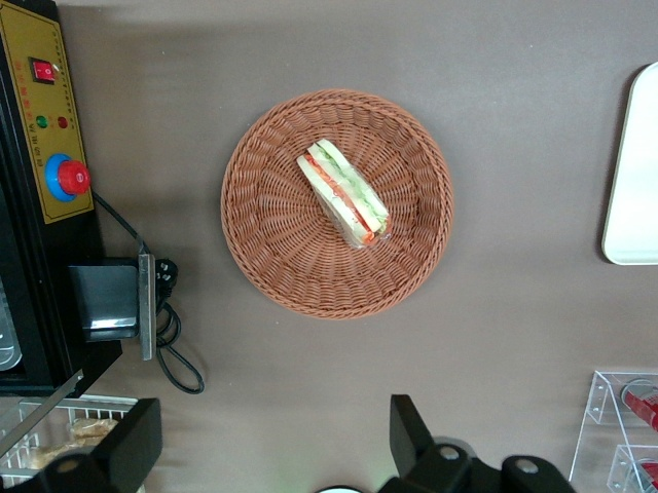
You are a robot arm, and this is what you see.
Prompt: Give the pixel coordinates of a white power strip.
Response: This image doesn't seem to have a white power strip in it.

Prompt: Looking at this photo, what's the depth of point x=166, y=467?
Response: 0.693 metres

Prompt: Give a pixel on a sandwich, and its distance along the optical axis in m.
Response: x=343, y=194, 0.454 metres

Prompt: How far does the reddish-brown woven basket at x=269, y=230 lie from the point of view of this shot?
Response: 0.553 metres

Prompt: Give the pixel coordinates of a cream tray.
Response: x=635, y=164

